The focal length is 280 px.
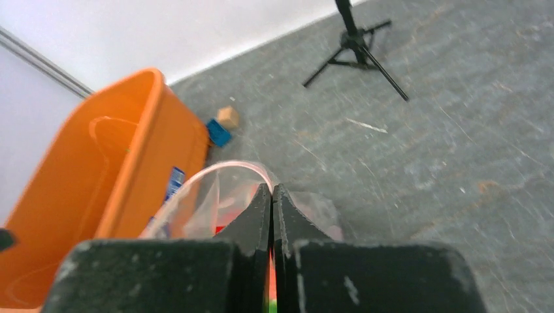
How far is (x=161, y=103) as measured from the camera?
43.7 cm

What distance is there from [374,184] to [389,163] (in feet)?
0.12

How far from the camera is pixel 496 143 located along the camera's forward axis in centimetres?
32.2

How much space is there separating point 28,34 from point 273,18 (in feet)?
2.04

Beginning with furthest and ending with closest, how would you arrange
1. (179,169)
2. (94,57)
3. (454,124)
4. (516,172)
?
(94,57) > (179,169) > (454,124) > (516,172)

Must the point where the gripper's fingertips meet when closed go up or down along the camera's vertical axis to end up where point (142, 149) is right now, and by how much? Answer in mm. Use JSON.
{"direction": "up", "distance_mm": 28}

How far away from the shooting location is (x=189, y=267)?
1.26 inches

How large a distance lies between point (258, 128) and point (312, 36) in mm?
237

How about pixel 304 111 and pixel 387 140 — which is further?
pixel 304 111

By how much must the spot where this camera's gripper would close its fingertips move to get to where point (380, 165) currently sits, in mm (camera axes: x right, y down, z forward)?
(141, -6, 225)

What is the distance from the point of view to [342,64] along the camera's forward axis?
1.551 feet

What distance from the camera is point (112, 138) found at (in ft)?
2.00

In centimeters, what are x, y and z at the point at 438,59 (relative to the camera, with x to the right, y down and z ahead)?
(24.1, -14.7, 41.6)

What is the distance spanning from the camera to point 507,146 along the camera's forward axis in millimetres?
316

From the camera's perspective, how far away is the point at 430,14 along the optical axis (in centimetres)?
46.7

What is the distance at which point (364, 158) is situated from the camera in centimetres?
39.2

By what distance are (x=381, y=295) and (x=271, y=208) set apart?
0.08 m

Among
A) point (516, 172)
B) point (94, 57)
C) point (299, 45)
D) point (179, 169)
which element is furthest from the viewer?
point (94, 57)

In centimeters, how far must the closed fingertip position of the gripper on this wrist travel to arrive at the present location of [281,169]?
30.2

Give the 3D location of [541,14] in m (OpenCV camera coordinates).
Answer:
(0.354, -0.191, 0.375)

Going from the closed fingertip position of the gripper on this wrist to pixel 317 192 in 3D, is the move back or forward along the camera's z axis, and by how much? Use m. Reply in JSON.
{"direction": "forward", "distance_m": 0.250}

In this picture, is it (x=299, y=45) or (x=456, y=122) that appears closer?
(x=456, y=122)

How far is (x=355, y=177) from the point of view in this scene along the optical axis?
383mm

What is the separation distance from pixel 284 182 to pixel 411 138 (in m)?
0.19

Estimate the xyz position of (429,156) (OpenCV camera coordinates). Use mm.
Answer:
(192, -1, 351)

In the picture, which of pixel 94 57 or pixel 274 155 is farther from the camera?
pixel 94 57

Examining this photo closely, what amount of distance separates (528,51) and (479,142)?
0.477ft
